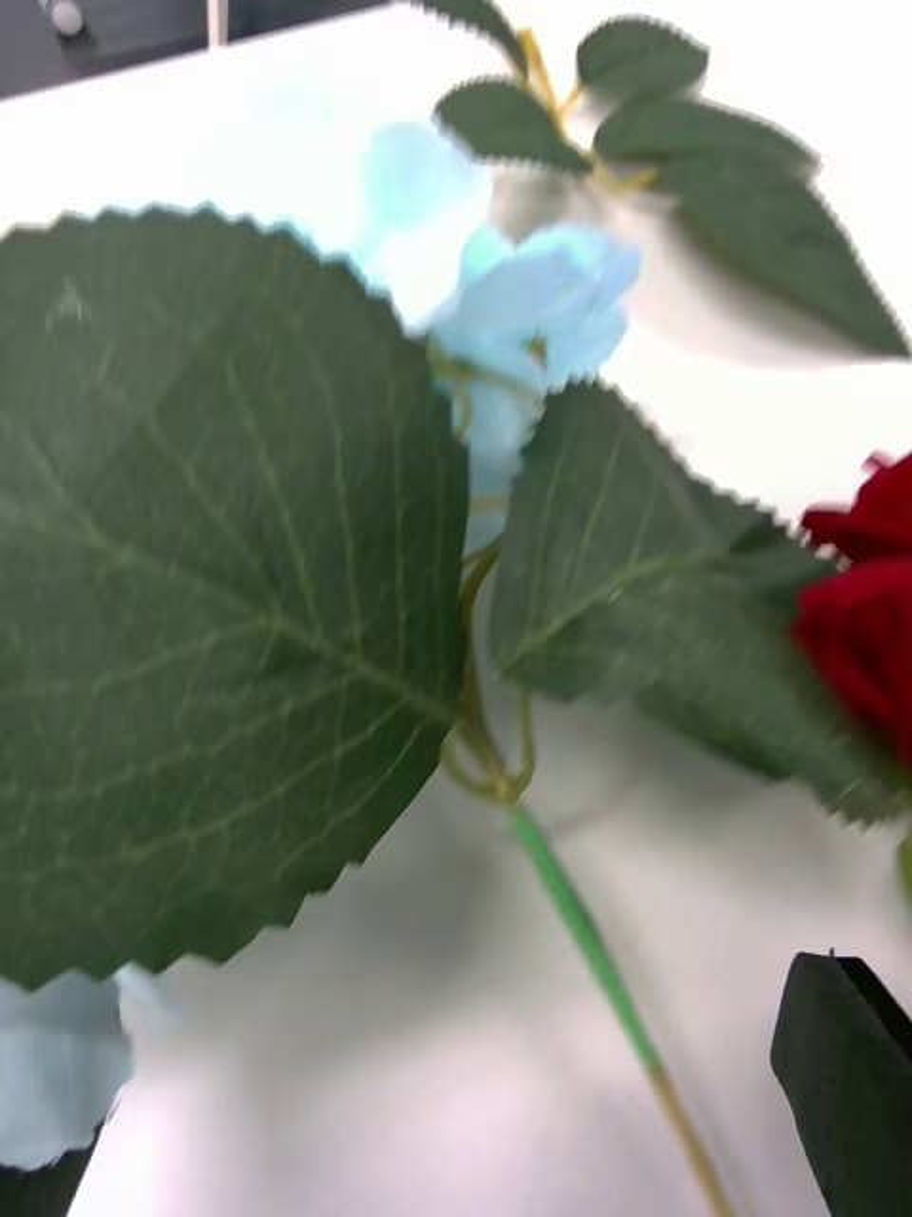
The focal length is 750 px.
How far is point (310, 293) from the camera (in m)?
0.092
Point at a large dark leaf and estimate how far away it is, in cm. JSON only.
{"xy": [211, 573], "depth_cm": 8.4}
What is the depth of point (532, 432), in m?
0.123
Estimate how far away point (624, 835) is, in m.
0.140
